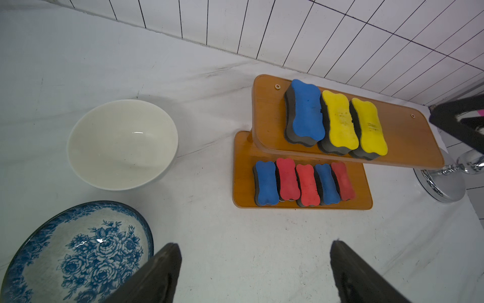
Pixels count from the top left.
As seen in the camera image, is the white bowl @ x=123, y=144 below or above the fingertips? In the camera image, the white bowl @ x=123, y=144 is above the fingertips.
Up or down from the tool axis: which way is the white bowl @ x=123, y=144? In gripper coordinates, the vertical direction toward the white bowl @ x=123, y=144 is down.
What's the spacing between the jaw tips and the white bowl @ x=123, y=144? My estimate: 26.7 cm.
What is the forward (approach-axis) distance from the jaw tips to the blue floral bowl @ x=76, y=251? The blue floral bowl @ x=76, y=251: 6.6 cm.
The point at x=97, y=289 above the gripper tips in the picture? No.
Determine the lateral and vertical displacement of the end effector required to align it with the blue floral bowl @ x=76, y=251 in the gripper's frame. The move is 20.4 cm left and 9.8 cm down.
